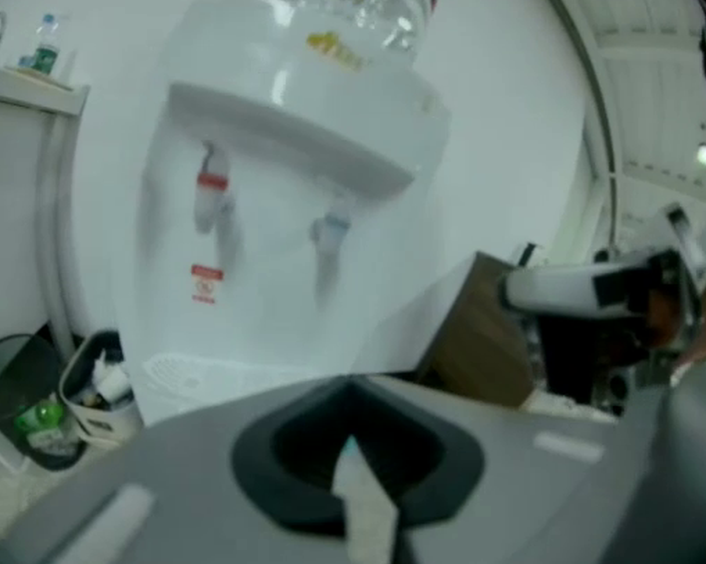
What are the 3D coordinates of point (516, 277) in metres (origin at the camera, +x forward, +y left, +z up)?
(0.102, -0.093, 0.002)

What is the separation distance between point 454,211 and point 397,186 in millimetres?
571

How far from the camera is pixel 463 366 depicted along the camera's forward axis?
786mm

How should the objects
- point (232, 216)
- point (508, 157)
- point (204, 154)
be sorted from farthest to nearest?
point (508, 157) → point (232, 216) → point (204, 154)

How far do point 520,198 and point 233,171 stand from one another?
1141mm

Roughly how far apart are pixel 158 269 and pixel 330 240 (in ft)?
0.589

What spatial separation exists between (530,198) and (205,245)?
1.290 meters

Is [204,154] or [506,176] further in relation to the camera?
[506,176]

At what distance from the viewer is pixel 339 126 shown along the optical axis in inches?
6.05

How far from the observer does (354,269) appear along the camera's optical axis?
0.800 ft

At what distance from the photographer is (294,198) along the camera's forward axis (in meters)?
0.196

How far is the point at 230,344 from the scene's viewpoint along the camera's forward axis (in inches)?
9.30

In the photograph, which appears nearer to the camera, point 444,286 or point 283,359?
point 283,359

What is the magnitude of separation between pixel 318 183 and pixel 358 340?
192mm

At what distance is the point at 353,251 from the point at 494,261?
0.742m

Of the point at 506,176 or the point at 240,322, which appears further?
the point at 506,176

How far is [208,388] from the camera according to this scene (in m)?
0.204

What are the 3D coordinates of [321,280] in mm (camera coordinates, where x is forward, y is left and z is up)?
(248, 38, 2)

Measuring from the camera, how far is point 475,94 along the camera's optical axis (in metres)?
0.499

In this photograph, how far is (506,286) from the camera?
0.106 m

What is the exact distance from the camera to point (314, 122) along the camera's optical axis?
0.146 meters

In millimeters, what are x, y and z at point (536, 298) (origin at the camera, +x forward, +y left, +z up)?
(92, -98, -10)

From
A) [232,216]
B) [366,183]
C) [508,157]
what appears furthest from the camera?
[508,157]
